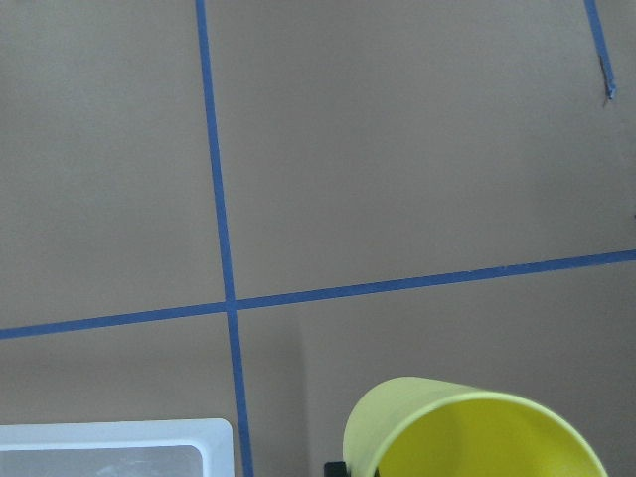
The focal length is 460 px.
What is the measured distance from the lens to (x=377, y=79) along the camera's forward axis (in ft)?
1.558

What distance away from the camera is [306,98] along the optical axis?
1.571 ft

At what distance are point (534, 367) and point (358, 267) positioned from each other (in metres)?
0.186

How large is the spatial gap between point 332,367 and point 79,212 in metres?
0.308

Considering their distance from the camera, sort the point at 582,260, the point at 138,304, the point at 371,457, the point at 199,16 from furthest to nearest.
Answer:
the point at 199,16 → the point at 138,304 → the point at 582,260 → the point at 371,457

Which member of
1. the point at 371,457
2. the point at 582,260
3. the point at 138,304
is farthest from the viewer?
the point at 138,304

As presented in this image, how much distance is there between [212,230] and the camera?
0.470m

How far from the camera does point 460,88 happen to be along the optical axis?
0.466 m

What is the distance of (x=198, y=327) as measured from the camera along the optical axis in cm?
45.9

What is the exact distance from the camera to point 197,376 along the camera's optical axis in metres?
0.454

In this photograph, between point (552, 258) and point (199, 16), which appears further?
point (199, 16)

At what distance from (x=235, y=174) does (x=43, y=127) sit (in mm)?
222

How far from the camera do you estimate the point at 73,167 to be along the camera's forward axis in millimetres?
492

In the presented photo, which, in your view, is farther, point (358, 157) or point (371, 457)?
point (358, 157)

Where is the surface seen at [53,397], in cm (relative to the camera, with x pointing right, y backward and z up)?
(-26.7, -46.4, -15.9)

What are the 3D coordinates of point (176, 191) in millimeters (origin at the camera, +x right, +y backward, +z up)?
(-147, -479, 51)

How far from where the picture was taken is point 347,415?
1.429 feet

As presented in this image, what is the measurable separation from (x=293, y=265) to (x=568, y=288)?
26.2cm

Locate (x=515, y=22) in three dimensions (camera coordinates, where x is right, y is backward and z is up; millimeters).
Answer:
(201, -469, 223)

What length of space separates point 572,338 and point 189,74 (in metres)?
0.466

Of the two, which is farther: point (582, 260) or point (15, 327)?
point (15, 327)

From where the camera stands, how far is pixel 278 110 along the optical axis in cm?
48.0

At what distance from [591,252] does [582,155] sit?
9.5 cm
